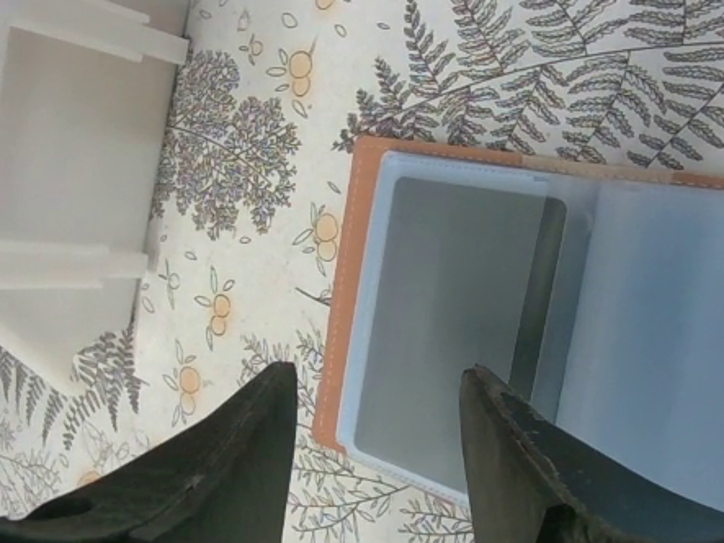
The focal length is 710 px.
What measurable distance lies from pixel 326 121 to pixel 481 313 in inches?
3.68

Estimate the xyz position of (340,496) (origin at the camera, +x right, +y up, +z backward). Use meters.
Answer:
(-0.007, -0.077, -0.240)

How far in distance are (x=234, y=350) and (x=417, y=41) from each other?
133 mm

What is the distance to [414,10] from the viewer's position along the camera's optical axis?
22.5 centimetres

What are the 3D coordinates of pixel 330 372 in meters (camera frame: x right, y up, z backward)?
(-0.010, -0.034, -0.238)

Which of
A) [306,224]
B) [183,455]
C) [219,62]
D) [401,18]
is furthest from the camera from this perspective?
[219,62]

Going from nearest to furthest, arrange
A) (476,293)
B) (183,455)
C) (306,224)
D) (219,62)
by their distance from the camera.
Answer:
1. (183,455)
2. (476,293)
3. (306,224)
4. (219,62)

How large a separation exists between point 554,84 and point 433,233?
53 millimetres

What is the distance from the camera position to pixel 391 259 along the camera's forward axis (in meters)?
0.21

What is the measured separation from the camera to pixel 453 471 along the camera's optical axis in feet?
0.66

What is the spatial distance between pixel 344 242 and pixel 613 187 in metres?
0.09

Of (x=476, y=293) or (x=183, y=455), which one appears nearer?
(x=183, y=455)

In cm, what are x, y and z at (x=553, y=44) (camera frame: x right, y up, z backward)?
(5.3, 6.2, -19.6)

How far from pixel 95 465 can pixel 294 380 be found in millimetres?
234

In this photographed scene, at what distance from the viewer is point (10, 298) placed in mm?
270

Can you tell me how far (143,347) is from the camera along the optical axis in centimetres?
31.1

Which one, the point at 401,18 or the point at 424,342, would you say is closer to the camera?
the point at 424,342

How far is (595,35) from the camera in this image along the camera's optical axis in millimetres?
188

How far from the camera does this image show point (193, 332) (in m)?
0.29

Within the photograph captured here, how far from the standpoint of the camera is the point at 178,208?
0.974 ft

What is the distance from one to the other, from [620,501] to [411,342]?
0.441 ft

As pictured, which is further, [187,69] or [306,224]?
[187,69]

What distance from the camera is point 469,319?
0.20 metres
